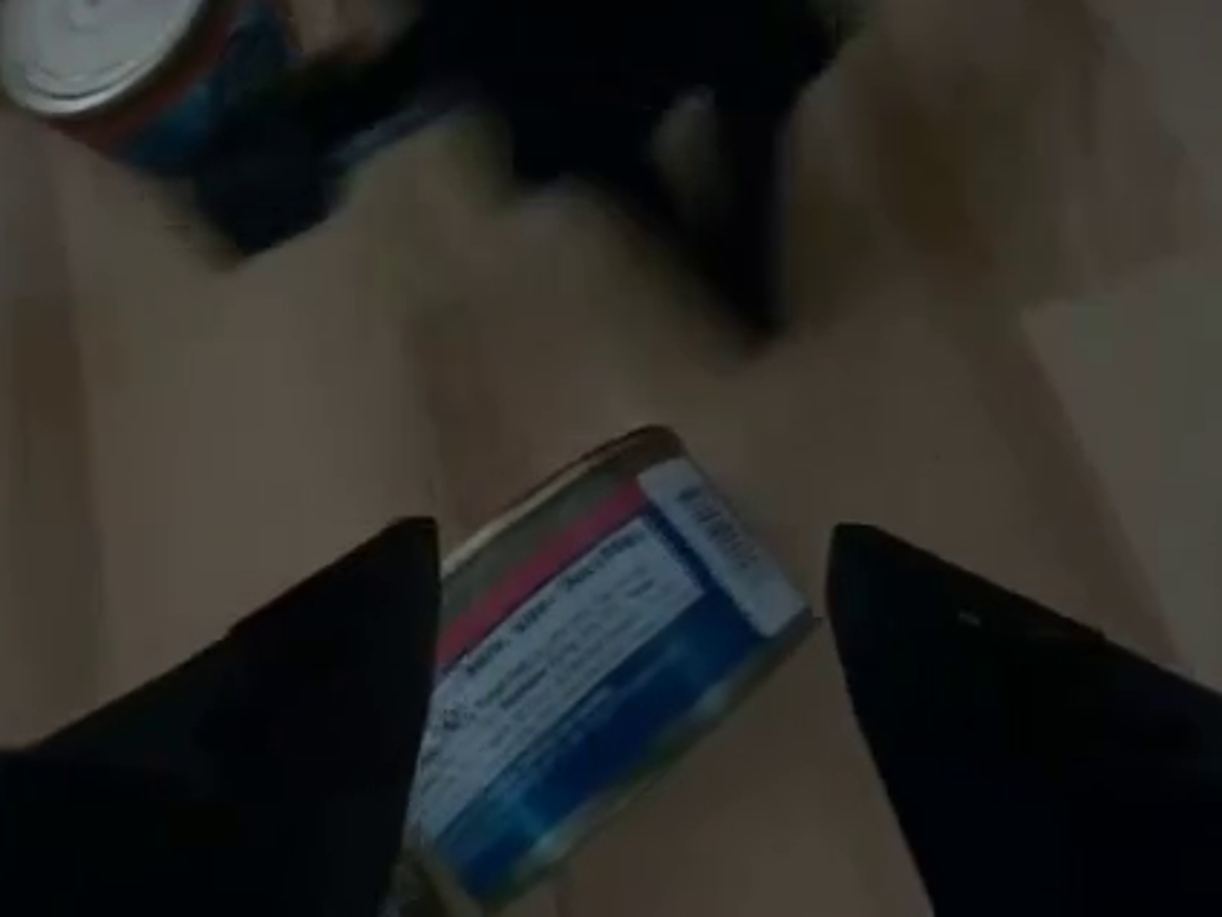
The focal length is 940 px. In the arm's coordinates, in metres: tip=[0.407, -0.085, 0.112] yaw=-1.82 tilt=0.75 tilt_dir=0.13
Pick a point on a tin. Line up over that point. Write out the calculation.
Tin: pixel (626, 609)
Spot straight below the gripper: (712, 608)
Error right in the picture ≈ -0.012 m
Error up in the picture ≈ -0.001 m
Picture right, in the arm's axes = (cos(yaw), sin(yaw)) = (cos(-1.82), sin(-1.82)) = (-0.247, -0.969)
Picture up, in the arm's axes = (-sin(yaw), cos(yaw)) = (0.969, -0.247)
Move = error right * picture right + error up * picture up = -0.012 * (-0.247, -0.969) + (-0.001) * (0.969, -0.247) = (0.002, 0.012) m
New position = tip + move = (0.407, -0.085) + (0.002, 0.012) = (0.409, -0.073) m
Distance to move = sqrt(0.002^2 + 0.012^2) = 0.012 m
Lined up before the move (within 0.02 m)? 0.012 < 0.02, so yes
